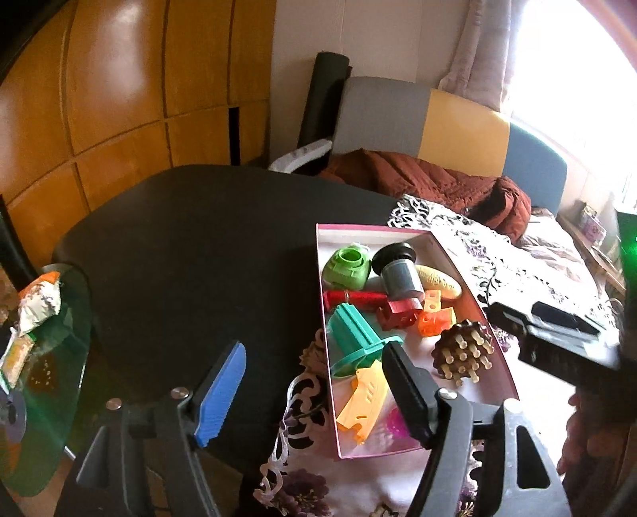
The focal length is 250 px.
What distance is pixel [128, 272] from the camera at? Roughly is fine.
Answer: 29cm
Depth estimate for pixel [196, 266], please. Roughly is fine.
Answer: 31cm
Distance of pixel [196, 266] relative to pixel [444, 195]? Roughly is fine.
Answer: 73cm
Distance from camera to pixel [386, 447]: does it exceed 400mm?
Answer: no
